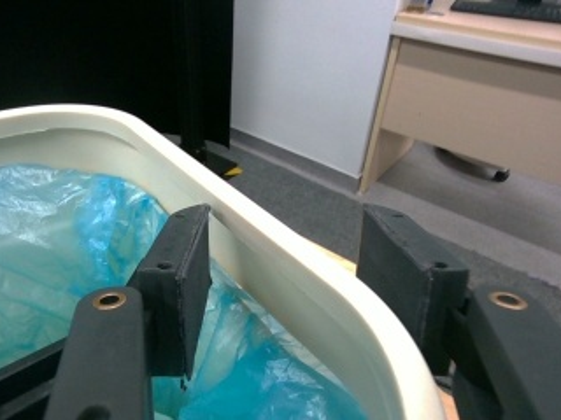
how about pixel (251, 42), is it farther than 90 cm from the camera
yes
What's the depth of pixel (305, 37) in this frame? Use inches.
60.1 in
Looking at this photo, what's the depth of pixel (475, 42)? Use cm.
120.8 cm
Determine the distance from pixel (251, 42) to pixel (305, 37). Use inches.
11.3 in
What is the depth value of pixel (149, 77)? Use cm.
158.7 cm
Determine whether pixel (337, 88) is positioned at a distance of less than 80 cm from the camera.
no
